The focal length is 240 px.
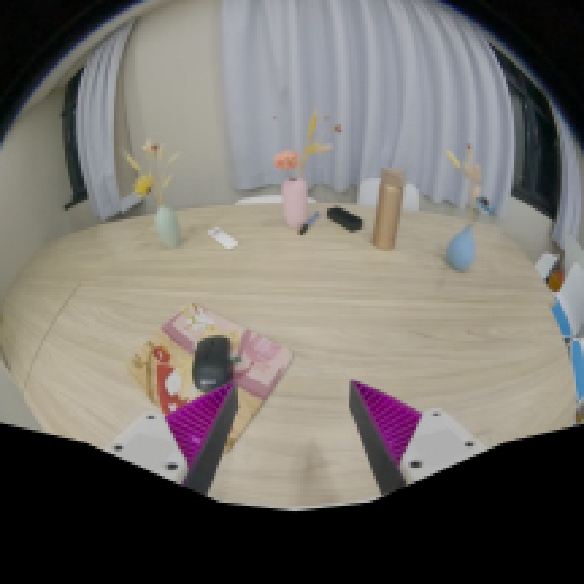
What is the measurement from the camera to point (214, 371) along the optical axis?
0.32 metres

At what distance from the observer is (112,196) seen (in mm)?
1033

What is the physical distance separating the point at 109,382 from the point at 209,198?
121.3 cm

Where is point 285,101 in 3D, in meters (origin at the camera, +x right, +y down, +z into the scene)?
(-0.036, -0.910, 0.848)

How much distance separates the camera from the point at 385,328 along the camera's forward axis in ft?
1.33

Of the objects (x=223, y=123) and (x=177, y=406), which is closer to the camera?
(x=177, y=406)

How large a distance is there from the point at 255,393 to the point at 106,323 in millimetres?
412

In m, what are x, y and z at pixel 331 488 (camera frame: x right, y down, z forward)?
(0.049, 0.247, 0.216)

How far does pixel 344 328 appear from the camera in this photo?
412mm

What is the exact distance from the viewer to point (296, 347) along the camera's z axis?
15.23 inches

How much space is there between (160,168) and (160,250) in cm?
87.1

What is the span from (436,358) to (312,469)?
277 millimetres

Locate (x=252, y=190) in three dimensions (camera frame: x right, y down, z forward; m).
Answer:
(-0.222, -0.574, 1.242)

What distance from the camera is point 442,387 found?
1.003 feet

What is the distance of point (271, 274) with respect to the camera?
0.54m

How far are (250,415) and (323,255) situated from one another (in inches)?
16.24

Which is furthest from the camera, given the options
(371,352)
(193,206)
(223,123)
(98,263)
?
(193,206)

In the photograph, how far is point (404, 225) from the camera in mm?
710

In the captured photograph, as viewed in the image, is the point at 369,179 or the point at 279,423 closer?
the point at 279,423

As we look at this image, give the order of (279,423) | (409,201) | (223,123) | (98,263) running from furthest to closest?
1. (409,201)
2. (223,123)
3. (98,263)
4. (279,423)

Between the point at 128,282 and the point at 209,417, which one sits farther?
the point at 128,282

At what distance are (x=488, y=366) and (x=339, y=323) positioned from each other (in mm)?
321

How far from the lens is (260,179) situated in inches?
46.48
